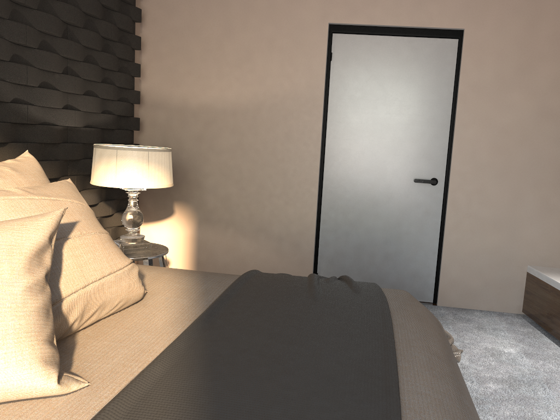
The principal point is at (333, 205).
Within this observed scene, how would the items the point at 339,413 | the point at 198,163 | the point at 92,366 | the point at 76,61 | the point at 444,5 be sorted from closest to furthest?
the point at 339,413 → the point at 92,366 → the point at 76,61 → the point at 444,5 → the point at 198,163

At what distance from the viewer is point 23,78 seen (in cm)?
245

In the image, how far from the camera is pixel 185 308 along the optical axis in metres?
1.62

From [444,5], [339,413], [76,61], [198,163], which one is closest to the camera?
[339,413]

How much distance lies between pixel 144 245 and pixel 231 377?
1.99 metres

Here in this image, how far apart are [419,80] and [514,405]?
2317 mm

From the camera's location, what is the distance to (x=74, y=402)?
3.40 ft

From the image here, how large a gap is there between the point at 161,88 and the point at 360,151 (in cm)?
165

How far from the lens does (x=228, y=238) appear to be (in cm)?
389

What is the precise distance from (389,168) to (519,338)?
4.98 ft

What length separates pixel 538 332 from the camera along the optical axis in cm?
335

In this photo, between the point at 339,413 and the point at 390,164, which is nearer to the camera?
the point at 339,413

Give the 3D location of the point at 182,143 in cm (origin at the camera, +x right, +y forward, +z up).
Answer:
(-119, 383, 50)

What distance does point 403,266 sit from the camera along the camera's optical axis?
12.5ft

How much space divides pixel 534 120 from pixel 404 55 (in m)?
1.07

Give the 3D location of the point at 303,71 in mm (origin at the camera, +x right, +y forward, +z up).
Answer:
(-225, 3661, 1019)

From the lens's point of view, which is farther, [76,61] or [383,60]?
[383,60]

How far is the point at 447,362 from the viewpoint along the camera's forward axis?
153 centimetres

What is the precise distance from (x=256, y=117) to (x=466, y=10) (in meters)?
1.74

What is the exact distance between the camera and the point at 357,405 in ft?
3.58

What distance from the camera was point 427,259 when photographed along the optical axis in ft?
12.4

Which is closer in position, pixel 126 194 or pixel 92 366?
pixel 92 366

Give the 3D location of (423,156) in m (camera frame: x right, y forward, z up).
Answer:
(0.70, 3.69, 0.38)
